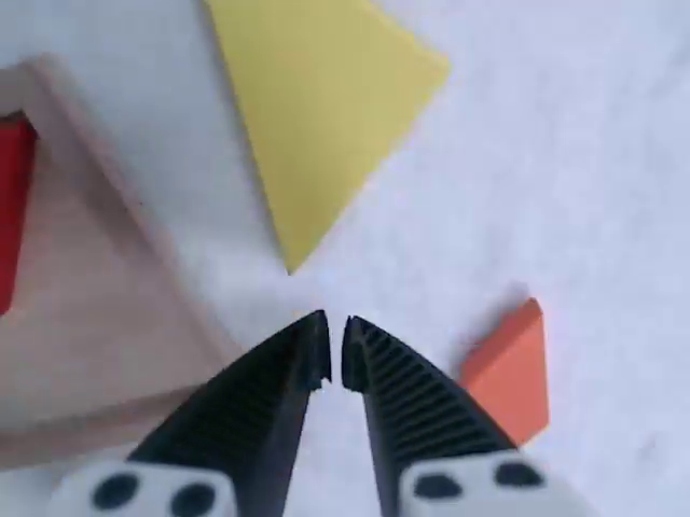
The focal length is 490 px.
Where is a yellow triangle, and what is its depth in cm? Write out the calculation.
Location: (318, 102)
Edges: (248, 136), (449, 74)
Span in the image = √((449 - 248)² + (136 - 74)²) = 210 px
Actual span ≈ 5.5 cm
Distance = focal length · actual span / span in the image = 490 · 5.5 / 210 = 12.8 cm
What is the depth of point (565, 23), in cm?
11.7
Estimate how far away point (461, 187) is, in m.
0.138
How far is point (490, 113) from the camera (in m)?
0.128
